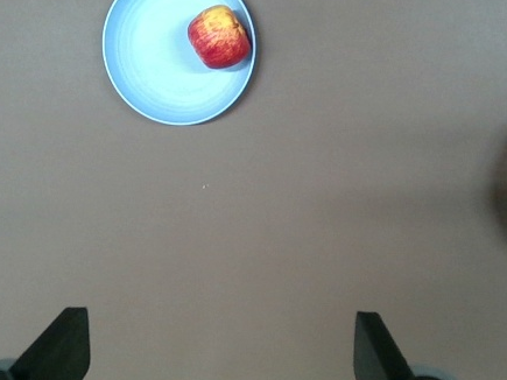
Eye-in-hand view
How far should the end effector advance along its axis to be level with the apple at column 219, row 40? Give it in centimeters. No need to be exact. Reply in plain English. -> The axial distance from the jaws to the apple at column 219, row 40 is 37cm.
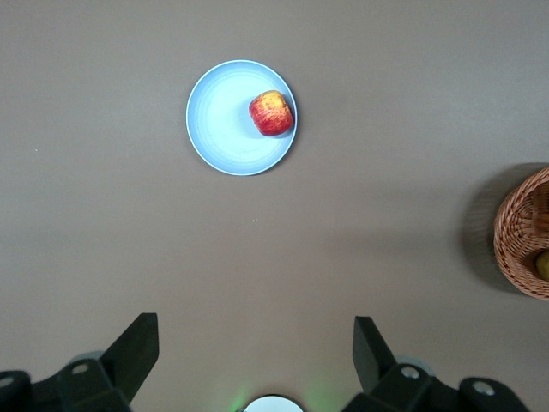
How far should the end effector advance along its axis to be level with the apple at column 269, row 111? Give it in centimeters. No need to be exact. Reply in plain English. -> The axial distance from the jaws to the apple at column 269, row 111 is 39cm.
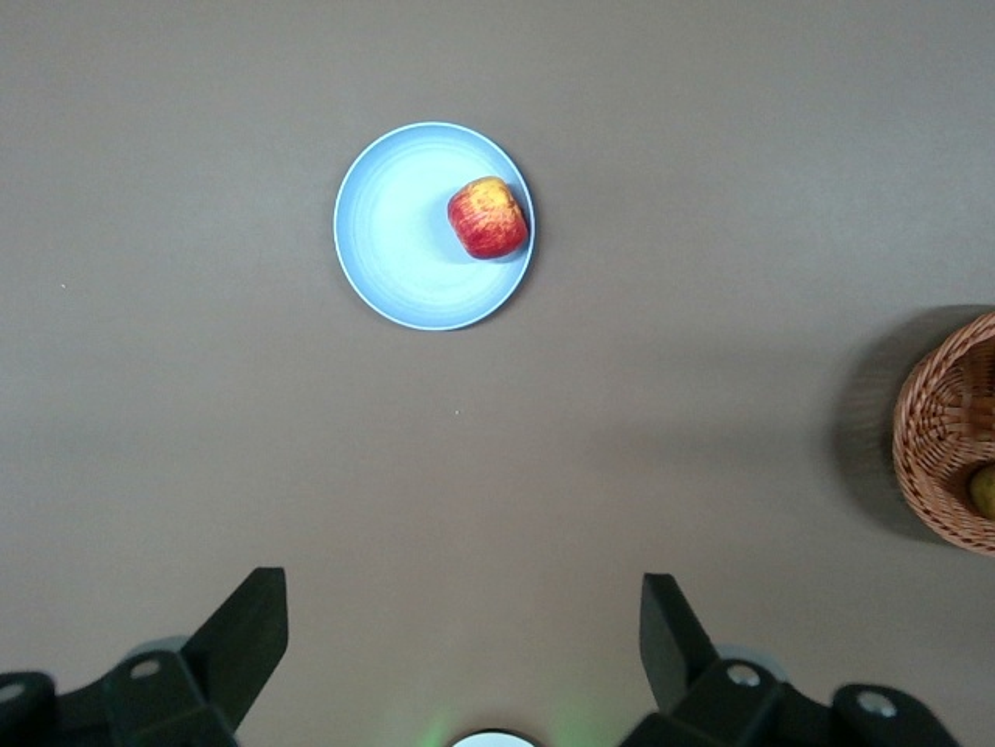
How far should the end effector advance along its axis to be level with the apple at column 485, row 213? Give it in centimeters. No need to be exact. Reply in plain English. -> The axial distance from the jaws to the apple at column 485, row 213 is 39cm.
